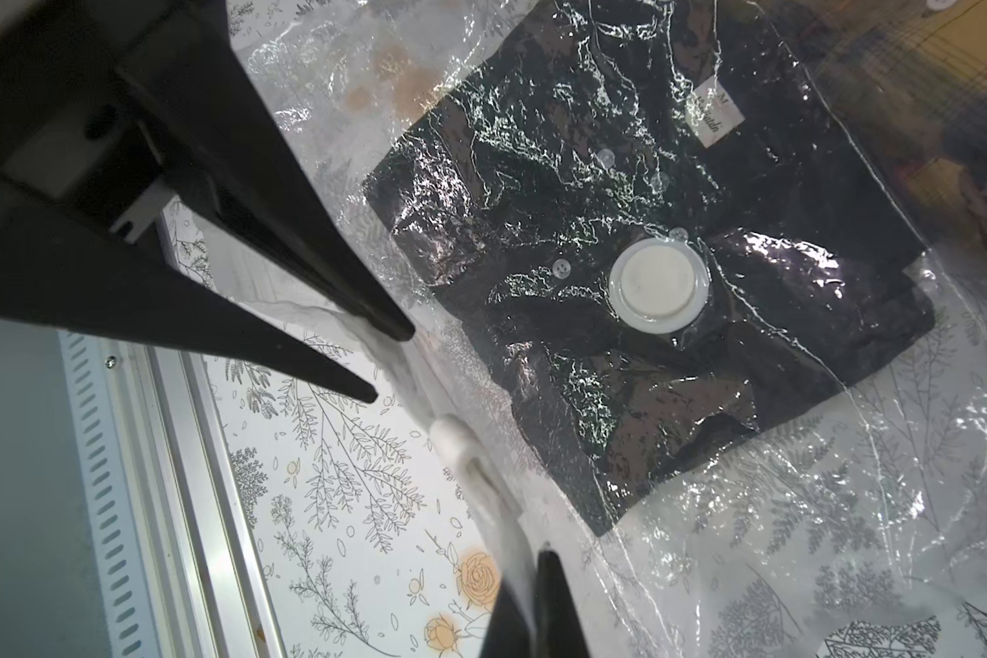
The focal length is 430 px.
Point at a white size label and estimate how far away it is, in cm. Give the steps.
Position in the image: (716, 117)
Opposite edges: (694, 90), (726, 134)
Apparent span = √((726 − 694)² + (134 − 90)²) = 54 px
True span ≈ 3.1 cm
Depth = focal length × true span ÷ apparent span = 430 × 3.1 ÷ 54 = 24.7 cm
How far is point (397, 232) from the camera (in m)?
0.307
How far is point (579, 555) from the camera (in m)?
0.252
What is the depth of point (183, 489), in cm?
32.6
